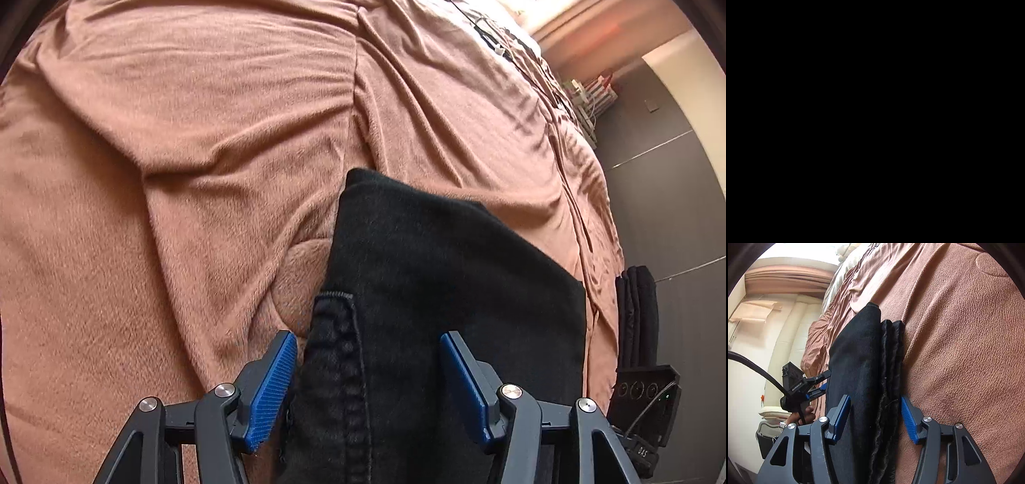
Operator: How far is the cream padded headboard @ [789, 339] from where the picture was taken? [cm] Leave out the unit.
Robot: 120.9
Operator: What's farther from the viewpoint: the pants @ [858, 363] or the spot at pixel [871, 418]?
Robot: pants @ [858, 363]
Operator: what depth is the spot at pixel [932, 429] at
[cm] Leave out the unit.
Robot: 5.8
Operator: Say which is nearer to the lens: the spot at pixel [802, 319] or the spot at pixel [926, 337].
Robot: spot at pixel [926, 337]
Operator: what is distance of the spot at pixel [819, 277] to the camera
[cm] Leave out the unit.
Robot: 123.3
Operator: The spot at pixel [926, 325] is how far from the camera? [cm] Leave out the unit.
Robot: 10.9
